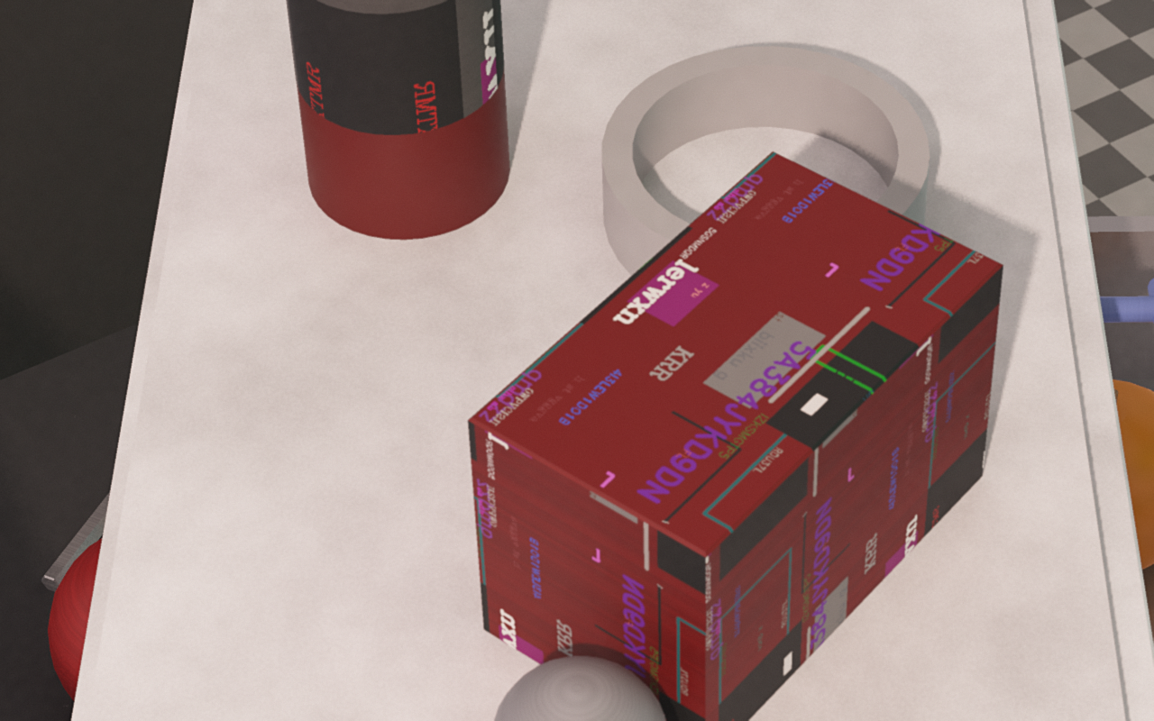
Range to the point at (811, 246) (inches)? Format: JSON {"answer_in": 29.5}
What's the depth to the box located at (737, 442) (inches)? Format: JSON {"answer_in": 27.6}
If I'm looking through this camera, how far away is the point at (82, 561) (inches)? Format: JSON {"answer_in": 44.3}
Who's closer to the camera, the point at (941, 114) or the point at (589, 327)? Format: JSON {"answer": "point at (589, 327)"}
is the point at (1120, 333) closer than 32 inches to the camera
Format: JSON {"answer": false}
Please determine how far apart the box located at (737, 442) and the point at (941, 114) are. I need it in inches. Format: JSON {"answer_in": 9.2}
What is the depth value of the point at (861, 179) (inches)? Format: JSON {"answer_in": 34.8}
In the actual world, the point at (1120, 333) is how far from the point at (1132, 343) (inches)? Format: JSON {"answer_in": 0.3}
